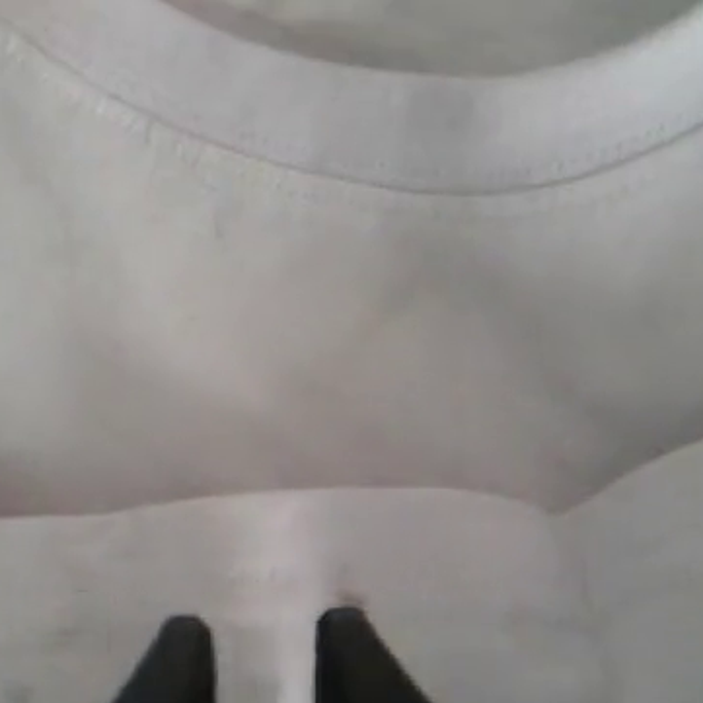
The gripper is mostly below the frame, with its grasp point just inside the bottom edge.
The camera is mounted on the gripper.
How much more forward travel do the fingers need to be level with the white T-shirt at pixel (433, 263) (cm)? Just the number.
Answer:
5.3
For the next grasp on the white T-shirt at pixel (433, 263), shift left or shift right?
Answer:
right
